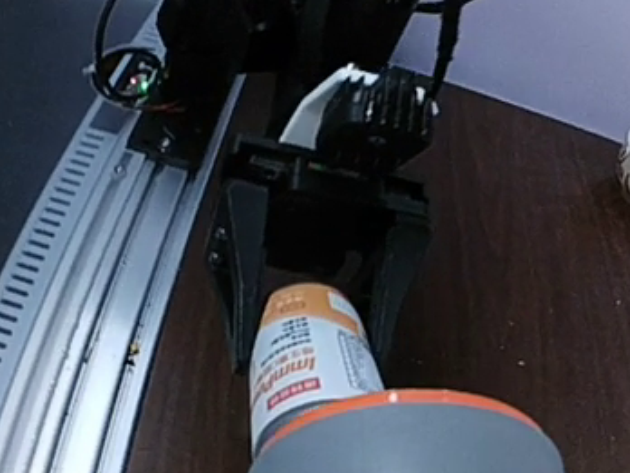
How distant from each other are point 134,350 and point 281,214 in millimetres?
195

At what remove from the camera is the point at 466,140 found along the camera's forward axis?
65.2cm

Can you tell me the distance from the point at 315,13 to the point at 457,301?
300 millimetres

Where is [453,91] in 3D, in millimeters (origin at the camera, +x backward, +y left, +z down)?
(-703, -163, -172)

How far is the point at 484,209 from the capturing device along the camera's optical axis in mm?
593

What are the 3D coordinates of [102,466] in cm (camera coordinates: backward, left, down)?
(-36.2, 13.9, 14.7)

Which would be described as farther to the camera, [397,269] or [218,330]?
[218,330]

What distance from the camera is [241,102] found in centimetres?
59.7

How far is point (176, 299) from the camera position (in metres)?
0.449

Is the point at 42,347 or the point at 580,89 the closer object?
the point at 42,347

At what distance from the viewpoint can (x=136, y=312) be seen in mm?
434

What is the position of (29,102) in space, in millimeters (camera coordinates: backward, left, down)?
(-524, 268, -119)

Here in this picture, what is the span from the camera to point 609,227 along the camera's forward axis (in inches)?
24.81

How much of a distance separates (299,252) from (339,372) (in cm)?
11.1

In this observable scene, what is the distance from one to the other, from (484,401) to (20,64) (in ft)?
1.953

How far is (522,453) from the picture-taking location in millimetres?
75

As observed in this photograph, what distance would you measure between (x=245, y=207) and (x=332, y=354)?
0.078 meters

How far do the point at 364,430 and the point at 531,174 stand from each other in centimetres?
62.2

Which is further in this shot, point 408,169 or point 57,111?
point 408,169

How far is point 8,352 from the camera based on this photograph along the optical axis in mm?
386

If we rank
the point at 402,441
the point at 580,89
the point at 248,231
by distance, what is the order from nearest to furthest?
the point at 402,441 < the point at 248,231 < the point at 580,89

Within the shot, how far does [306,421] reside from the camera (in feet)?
0.272

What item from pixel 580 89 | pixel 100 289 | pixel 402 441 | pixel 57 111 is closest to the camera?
pixel 402 441
